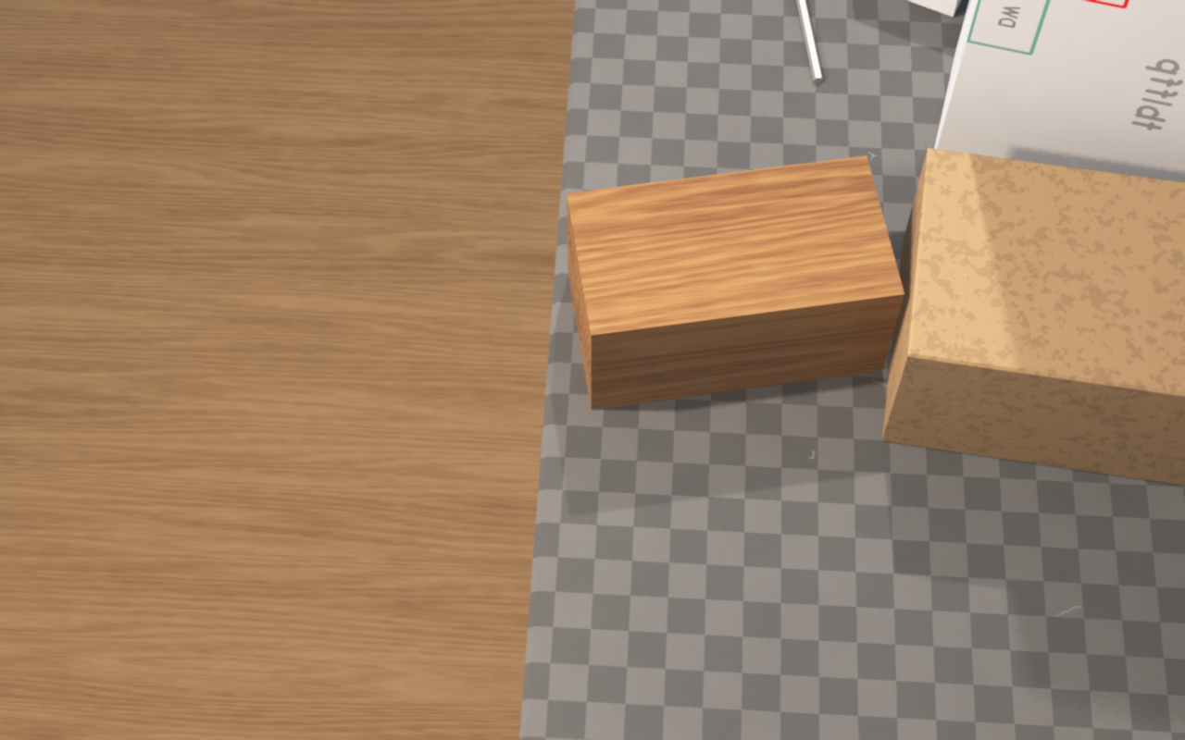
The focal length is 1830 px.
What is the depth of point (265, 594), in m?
1.541
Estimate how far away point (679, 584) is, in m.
0.567
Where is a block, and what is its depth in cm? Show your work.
Pixel: (731, 281)
Opposite edges: (721, 174), (750, 388)
Span in the image = √((750 - 721)² + (388 - 174)²) = 216 px
Actual span ≈ 7.0 cm
Depth = focal length × actual span / span in the image = 1830 × 7.0 / 216 = 59.3 cm
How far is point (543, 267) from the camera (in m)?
1.698
